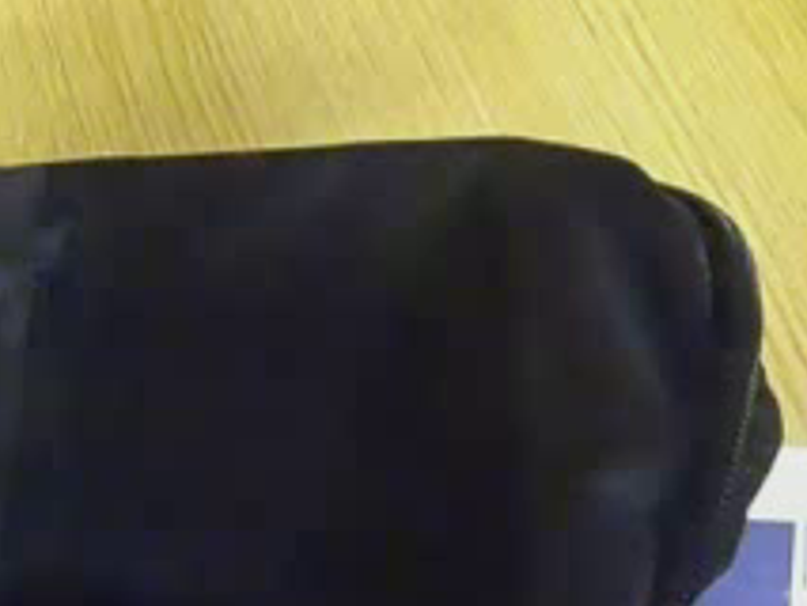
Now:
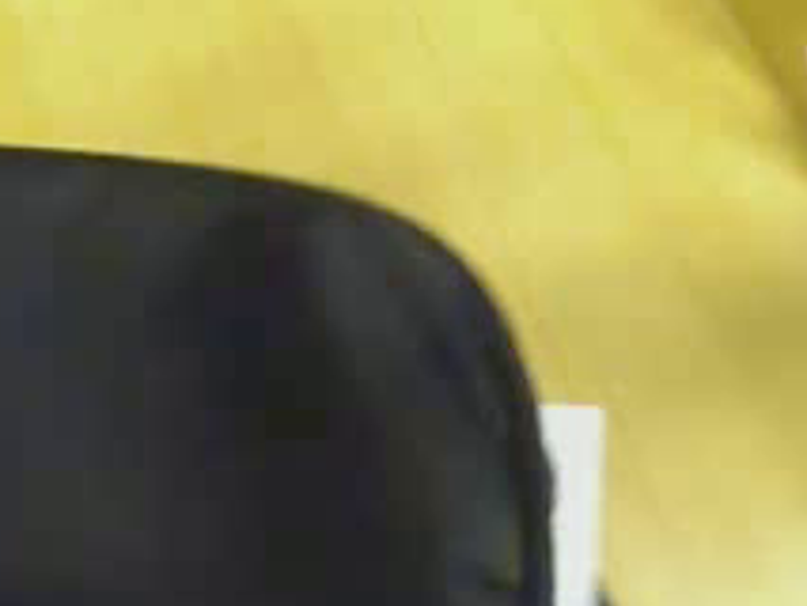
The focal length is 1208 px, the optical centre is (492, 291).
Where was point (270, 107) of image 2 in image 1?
[486, 111]
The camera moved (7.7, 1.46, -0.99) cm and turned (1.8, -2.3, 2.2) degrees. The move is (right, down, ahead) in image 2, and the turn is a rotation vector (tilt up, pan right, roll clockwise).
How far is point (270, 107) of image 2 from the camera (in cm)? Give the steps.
Match in image 1: (486, 111)
Lens distortion: too large to triangulate
Depth ≈ 35.8 cm
